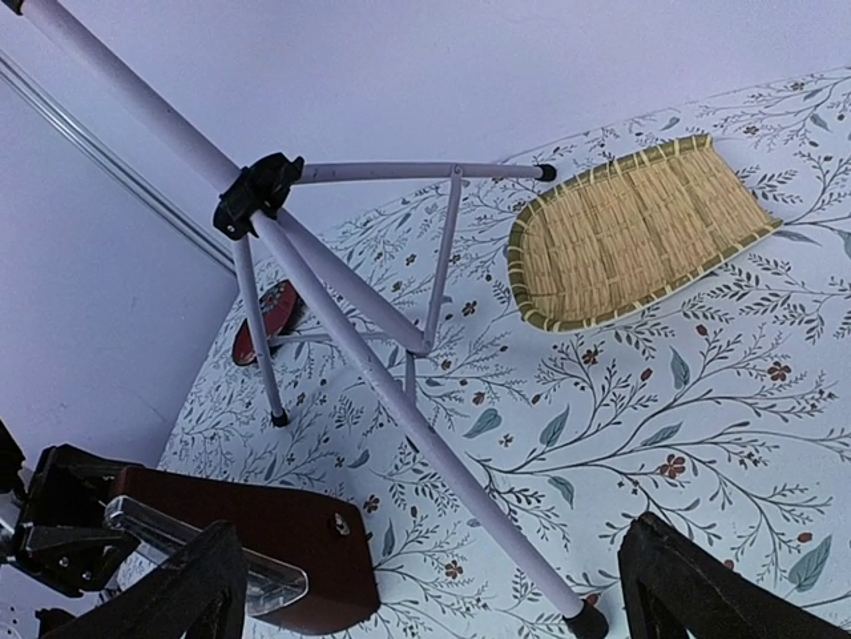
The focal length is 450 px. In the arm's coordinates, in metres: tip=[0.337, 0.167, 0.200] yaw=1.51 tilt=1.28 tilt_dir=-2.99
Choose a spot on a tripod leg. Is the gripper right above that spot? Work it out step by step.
Tripod leg: at (243, 262)
Where the gripper would land: (630, 597)
Error right in the image ≈ -0.149 m
Error up in the image ≈ 0.206 m
Image right, in the arm's axes = (cos(yaw), sin(yaw)) = (cos(1.51), sin(1.51)) = (0.061, 0.998)
Image up, in the arm's axes = (-sin(yaw), cos(yaw)) = (-0.998, 0.061)
Move = error right × image right + error up × image up = -0.149 × (0.061, 0.998) + 0.206 × (-0.998, 0.061) = (-0.215, -0.136) m
Target = tip + move = (0.337, 0.167) + (-0.215, -0.136) = (0.122, 0.031) m
Distance to move = √((-0.215)² + (-0.136)²) = 0.254 m
Lined up (within 0.02 m)? 0.254 ≥ 0.02, so no
